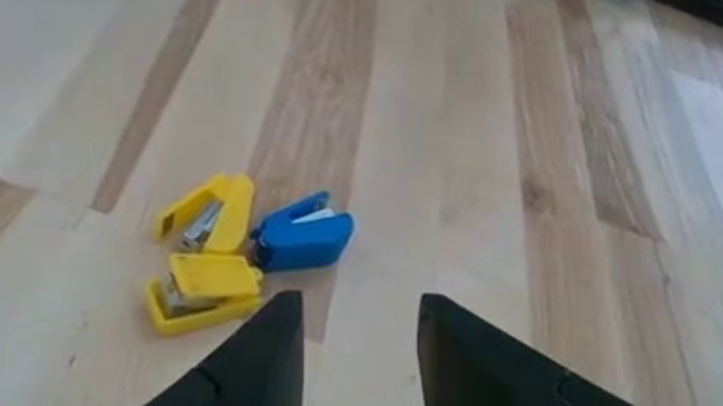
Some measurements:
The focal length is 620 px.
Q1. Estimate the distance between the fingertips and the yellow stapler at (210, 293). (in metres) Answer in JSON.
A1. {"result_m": 0.106}

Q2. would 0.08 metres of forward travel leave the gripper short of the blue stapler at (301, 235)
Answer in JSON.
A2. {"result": true}

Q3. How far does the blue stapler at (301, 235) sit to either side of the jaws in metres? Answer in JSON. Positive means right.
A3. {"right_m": -0.012}

